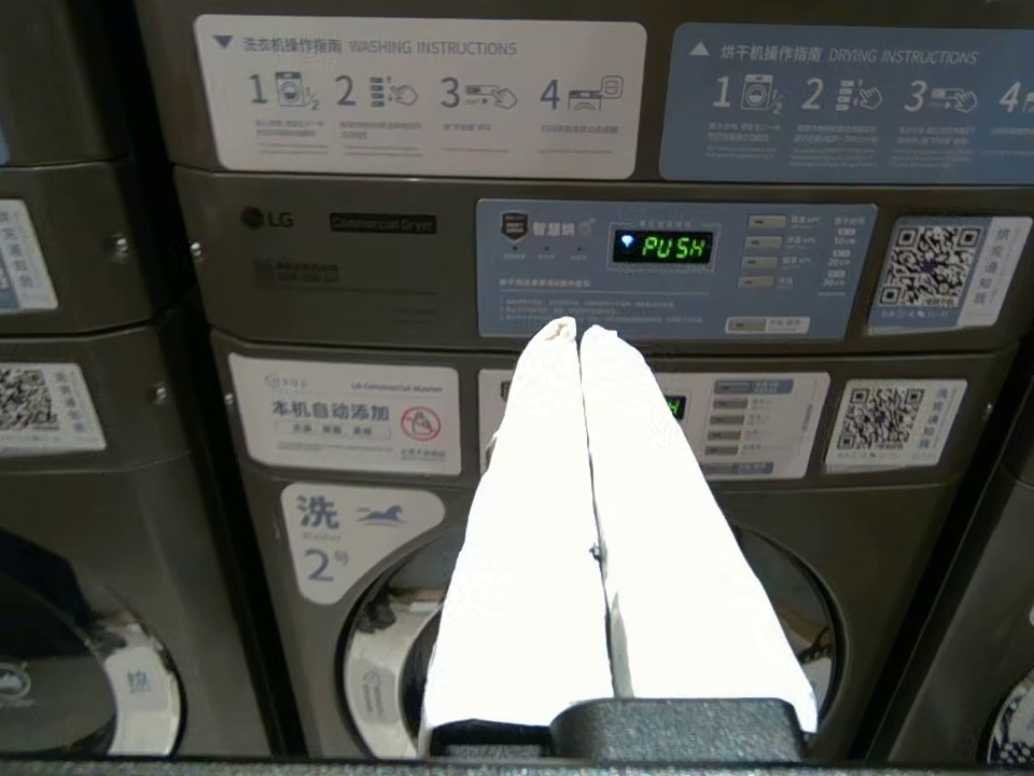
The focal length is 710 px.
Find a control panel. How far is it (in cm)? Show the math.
Position in the image: (675, 269)
Opposite edges: (477, 268), (860, 273)
Apparent span = sqrt((860 - 477)^2 + (273 - 268)^2) = 383 px
Real span ≈ 27.6 cm
Depth = focal length * real span / apparent span = 710 * 27.6 / 383 = 51.2 cm
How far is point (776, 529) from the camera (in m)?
0.64
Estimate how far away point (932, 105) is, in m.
0.45
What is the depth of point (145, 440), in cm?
62.2
